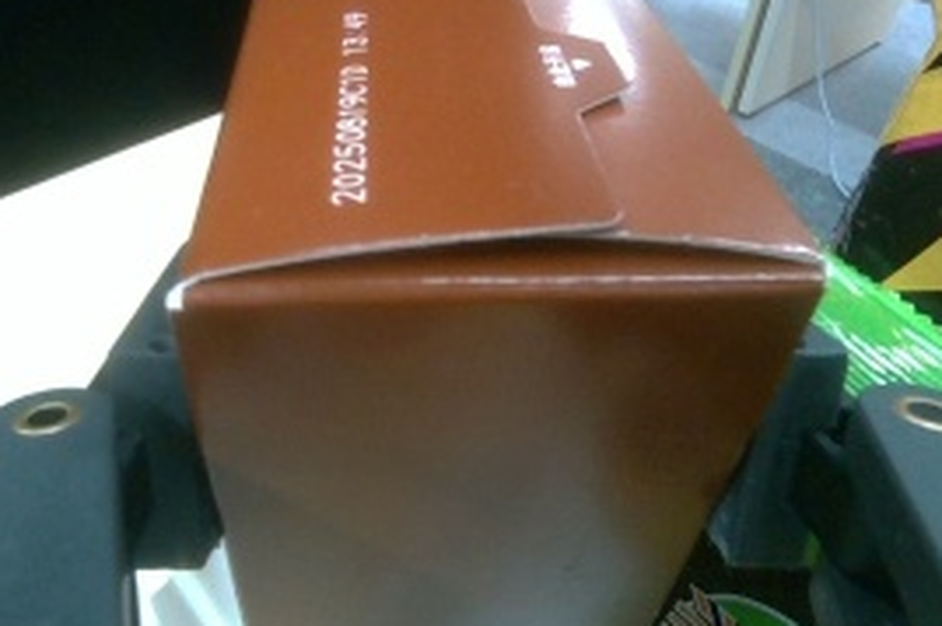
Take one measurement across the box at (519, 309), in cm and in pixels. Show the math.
True size ≈ 5.1 cm
Endpoints: (173, 309), (810, 309)
Apparent size = 810 - 173 = 637 px
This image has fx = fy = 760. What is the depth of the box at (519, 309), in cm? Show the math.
Depth = focal length × true size / apparent size = 760 × 5.1 / 637 = 6.1 cm
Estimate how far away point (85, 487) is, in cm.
6.2
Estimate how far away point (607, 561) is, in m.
0.08
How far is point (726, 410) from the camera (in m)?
0.07
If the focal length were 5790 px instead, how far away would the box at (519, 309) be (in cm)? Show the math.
Depth = focal length × true size / apparent size = 5790 × 5.1 / 637 = 46.4 cm
